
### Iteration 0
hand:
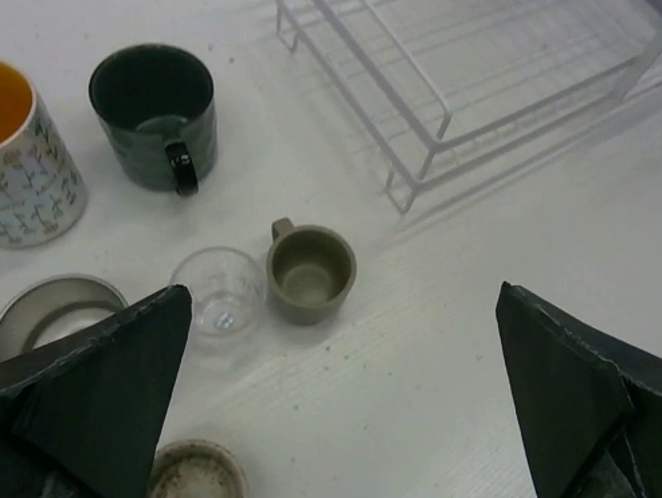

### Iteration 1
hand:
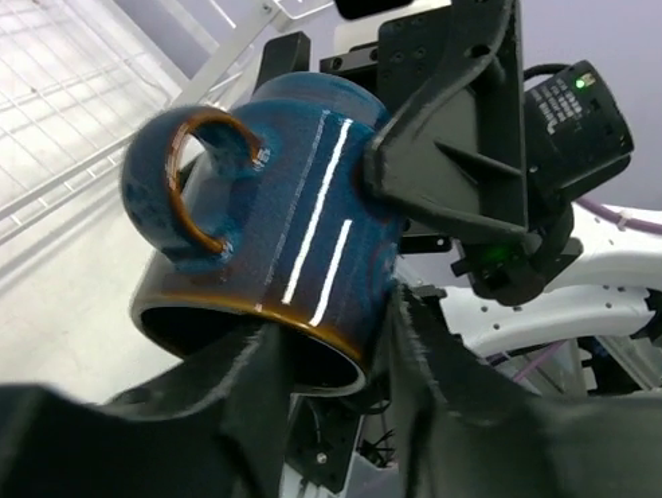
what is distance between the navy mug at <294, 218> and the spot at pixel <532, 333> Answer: 37.6 cm
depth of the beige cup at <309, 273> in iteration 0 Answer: 43.0 cm
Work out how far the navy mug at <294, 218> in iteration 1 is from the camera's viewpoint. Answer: 12.4 cm
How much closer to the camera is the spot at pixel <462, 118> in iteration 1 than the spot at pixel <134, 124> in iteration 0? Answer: 28.9 cm
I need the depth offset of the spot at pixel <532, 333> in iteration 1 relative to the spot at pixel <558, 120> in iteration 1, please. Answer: 19.4 cm
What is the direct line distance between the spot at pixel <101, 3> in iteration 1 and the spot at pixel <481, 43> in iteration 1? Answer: 59.7 cm
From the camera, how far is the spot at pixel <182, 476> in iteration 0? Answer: 35.5 cm
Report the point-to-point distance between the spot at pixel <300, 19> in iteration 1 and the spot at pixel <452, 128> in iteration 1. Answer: 24.1 cm
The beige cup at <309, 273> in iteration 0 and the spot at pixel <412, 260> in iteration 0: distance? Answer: 9.1 cm
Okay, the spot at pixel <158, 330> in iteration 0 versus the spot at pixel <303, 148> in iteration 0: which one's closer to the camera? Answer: the spot at pixel <158, 330> in iteration 0
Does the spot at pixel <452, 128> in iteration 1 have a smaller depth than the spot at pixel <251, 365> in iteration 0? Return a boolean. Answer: true
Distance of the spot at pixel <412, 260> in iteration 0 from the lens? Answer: 45.4 cm
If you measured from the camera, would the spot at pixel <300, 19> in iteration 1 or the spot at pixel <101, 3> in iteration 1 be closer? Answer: the spot at pixel <300, 19> in iteration 1
